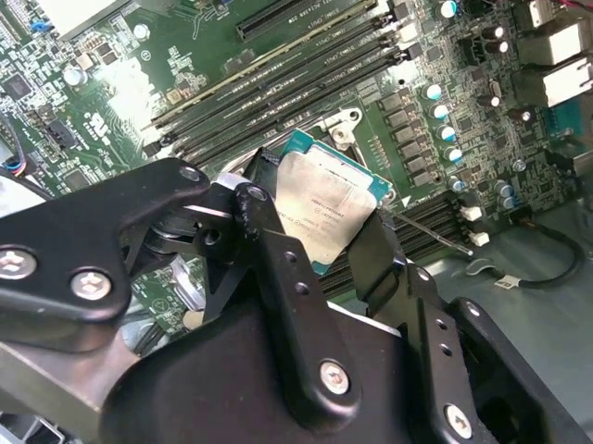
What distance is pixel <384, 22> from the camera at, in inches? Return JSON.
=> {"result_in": 7.3}
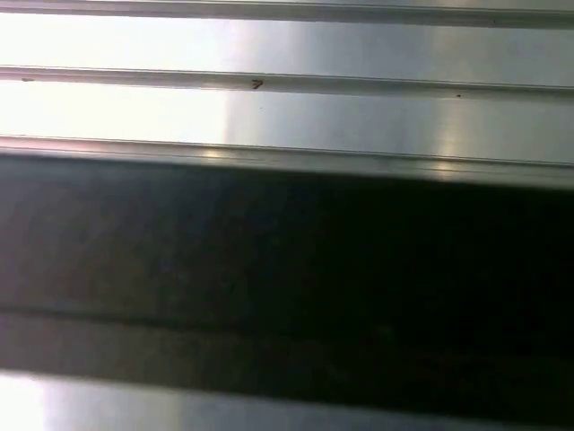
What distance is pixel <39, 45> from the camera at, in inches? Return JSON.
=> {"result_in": 8.1}
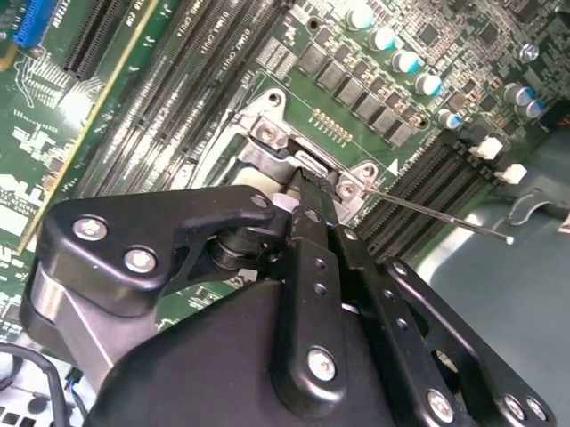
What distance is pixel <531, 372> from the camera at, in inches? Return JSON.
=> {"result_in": 5.2}
